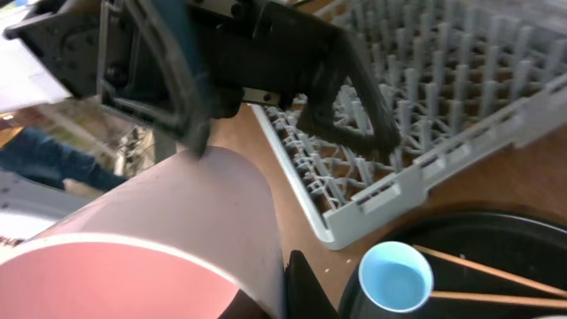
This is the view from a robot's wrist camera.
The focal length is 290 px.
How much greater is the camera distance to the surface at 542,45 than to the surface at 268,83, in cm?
28.7 centimeters

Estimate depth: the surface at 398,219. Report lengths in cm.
44.1 centimeters

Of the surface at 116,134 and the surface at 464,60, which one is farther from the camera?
the surface at 116,134

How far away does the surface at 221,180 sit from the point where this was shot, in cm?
9.6 centimeters

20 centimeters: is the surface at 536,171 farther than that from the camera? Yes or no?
yes

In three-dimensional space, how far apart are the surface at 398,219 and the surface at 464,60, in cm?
31.8 centimeters

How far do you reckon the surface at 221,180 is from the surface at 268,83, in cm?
9.1 centimeters

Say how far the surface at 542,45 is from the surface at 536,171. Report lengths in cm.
21.4 centimeters

